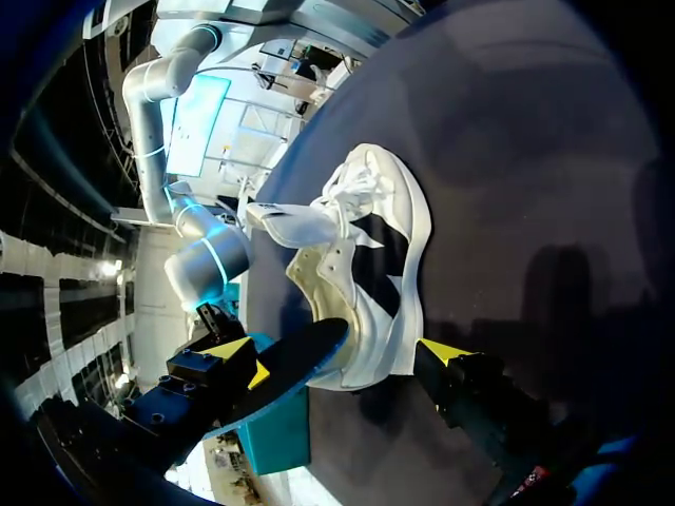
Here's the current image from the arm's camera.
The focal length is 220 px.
[request] Can you tell how far the spot at [436, 292] is from the camera?
[reply] Around 20.7 cm
[request] Can you tell how far the spot at [357, 69] is from the camera?
[reply] Around 37.8 cm
[request] Can you tell how far the spot at [150, 289] is from the camera?
[reply] Around 513.5 cm
[request] Can you tell how far the spot at [379, 343] is from the camera?
[reply] Around 18.1 cm
